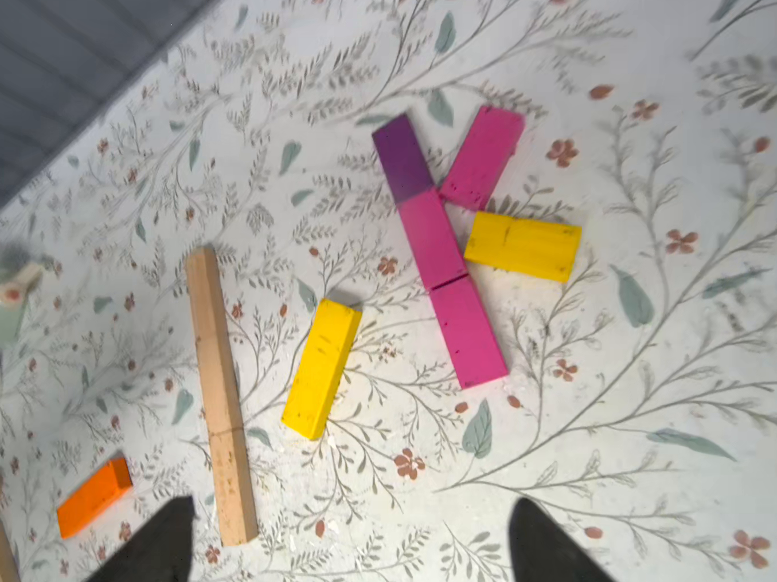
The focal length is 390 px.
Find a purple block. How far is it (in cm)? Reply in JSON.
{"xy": [401, 156], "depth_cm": 27.3}
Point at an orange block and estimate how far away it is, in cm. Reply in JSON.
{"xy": [94, 496], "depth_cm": 35.8}
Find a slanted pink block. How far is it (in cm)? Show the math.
Location: (482, 156)
Edge pixels: (461, 146), (504, 168)
Size in pixels = √((504 − 461)² + (168 − 146)²) = 48 px
Real size ≈ 3.1 cm
Distance from the camera = focal length × real size / size in pixels = 390 × 3.1 / 48 = 25.2 cm
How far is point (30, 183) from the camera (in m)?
0.53
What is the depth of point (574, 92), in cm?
24.2
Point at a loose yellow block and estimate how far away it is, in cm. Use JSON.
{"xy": [320, 368], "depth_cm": 27.6}
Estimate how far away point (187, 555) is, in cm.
9.5
